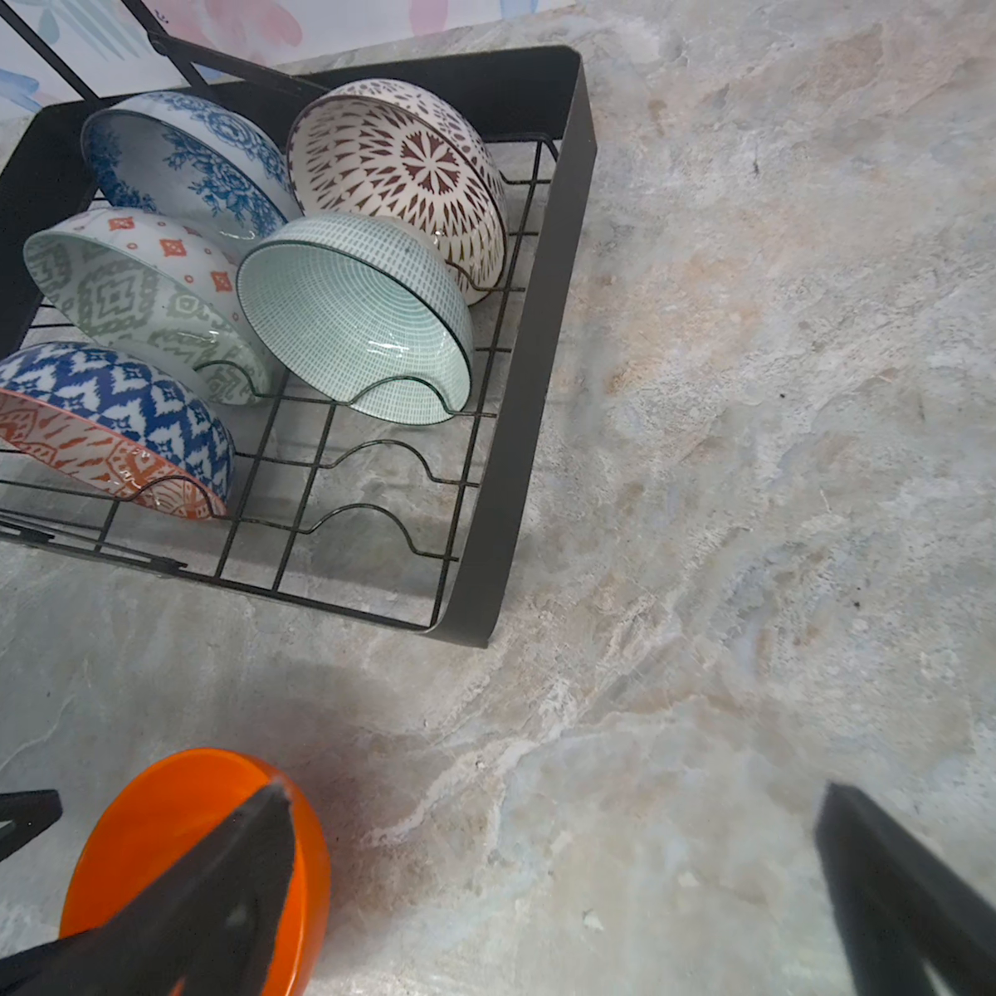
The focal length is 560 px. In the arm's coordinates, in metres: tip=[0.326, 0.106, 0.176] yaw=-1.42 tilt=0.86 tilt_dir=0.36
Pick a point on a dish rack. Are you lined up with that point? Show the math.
Dish rack: at (392, 544)
Where the gripper would land if lowered straight down: (640, 761)
Offset right in the picture ≈ -0.127 m
Offset up in the picture ≈ 0.101 m
Picture right, in the arm's axes = (cos(yaw), sin(yaw)) = (cos(-1.42), sin(-1.42)) = (0.150, -0.989)
Picture up, in the arm's axes = (-sin(yaw), cos(yaw)) = (0.989, 0.150)
Move = offset right · picture right + offset up · picture up = -0.127 · (0.150, -0.989) + 0.101 · (0.989, 0.150) = (0.081, 0.141) m
Goal = tip + move = (0.326, 0.106) + (0.081, 0.141) = (0.407, 0.247) m
Length of the move = √(0.081² + 0.141²) = 0.163 m
Lined up (within 0.02 m)? 0.163 ≥ 0.02, so no
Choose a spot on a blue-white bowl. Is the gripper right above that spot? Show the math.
Blue-white bowl: at (181, 160)
Where the gripper would land if lowered straight down: (640, 761)
Offset right in the picture ≈ -0.247 m
Offset up in the picture ≈ 0.314 m
Picture right, in the arm's axes = (cos(yaw), sin(yaw)) = (cos(-1.42), sin(-1.42)) = (0.150, -0.989)
Picture up, in the arm's axes = (-sin(yaw), cos(yaw)) = (0.989, 0.150)
Move = offset right · picture right + offset up · picture up = -0.247 · (0.150, -0.989) + 0.314 · (0.989, 0.150) = (0.273, 0.291) m
Goal = tip + move = (0.326, 0.106) + (0.273, 0.291) = (0.599, 0.397) m
Length of the move = √(0.273² + 0.291²) = 0.399 m
Lined up (within 0.02 m)? 0.399 ≥ 0.02, so no
